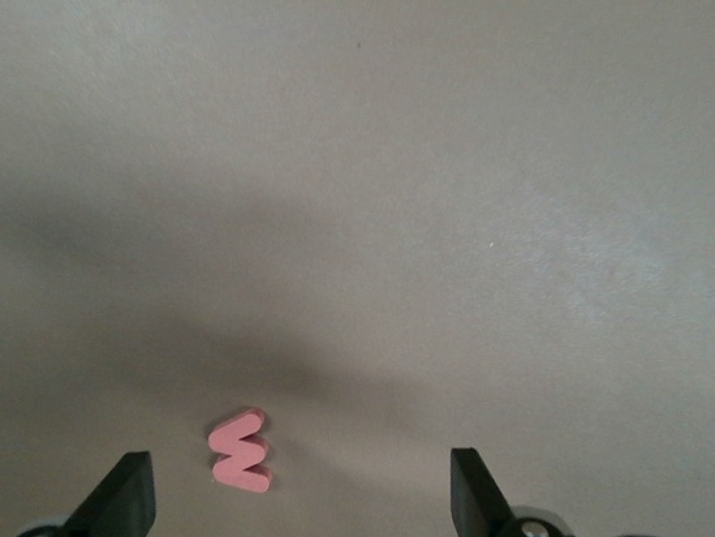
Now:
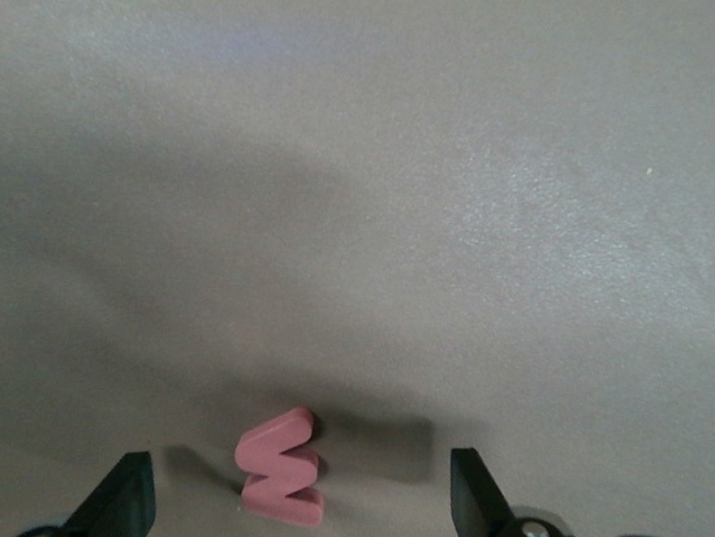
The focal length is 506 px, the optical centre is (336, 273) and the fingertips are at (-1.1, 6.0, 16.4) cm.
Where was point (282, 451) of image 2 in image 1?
[241, 438]
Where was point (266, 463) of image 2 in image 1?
[229, 446]
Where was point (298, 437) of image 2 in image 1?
[252, 428]
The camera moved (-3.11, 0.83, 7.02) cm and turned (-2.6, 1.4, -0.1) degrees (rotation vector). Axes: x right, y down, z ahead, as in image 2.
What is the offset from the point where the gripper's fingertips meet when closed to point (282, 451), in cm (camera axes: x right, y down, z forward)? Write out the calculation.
In image 1: (241, 438)
Lens distortion: small
With the camera's turn undone = (241, 438) rotated by (2.6, -1.4, 0.1) degrees = (229, 414)
Shift in x = 229 − 282 = -53 px
Pixels from centre = 229 − 336 = -107 px
Depth = (focal length × move right − pixels from centre × move ahead) ÷ shift = (506 × (-3.11) − (-107) × 7.02) ÷ (-53) = (-1573.66 − (-751.14)) ÷ (-53) = -822.52 ÷ (-53) = 15.5 cm
Right of the camera = (x − centre x) × depth ÷ focal length = (282 − 336) × 15.5 ÷ 506 = -1.7 cm
Down from the camera = (y − centre y) × depth ÷ focal length = (451 − 273) × 15.5 ÷ 506 = 5.5 cm
From the fingertips = (right, down, depth) − fingertips = (-1.7, 5.5, 15.5) − (-1.1, 6.0, 16.4) = (-0.6, -0.5, -0.9) cm
Between the fingers? yes
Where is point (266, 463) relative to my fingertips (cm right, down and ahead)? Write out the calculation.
In image 1: (229, 446)
Lens distortion: small
With the camera's turn undone = (229, 446) rotated by (2.6, -1.4, 0.1) degrees = (217, 421)
Shift in x = 217 − 266 = -49 px
Pixels from centre = 217 − 336 = -119 px
Depth = (focal length × move right − pixels from centre × move ahead) ÷ shift = (506 × (-3.11) − (-119) × 7.02) ÷ (-49) = (-1573.66 − (-835.38)) ÷ (-49) = -738.28 ÷ (-49) = 15.1 cm
Right of the camera = (x − centre x) × depth ÷ focal length = (266 − 336) × 15.1 ÷ 506 = -2.1 cm
Down from the camera = (y − centre y) × depth ÷ focal length = (463 − 273) × 15.1 ÷ 506 = 5.7 cm
From the fingertips = (right, down, depth) − fingertips = (-2.1, 5.7, 15.1) − (-1.1, 6.0, 16.4) = (-1.0, -0.3, -1.3) cm
Between the fingers? yes
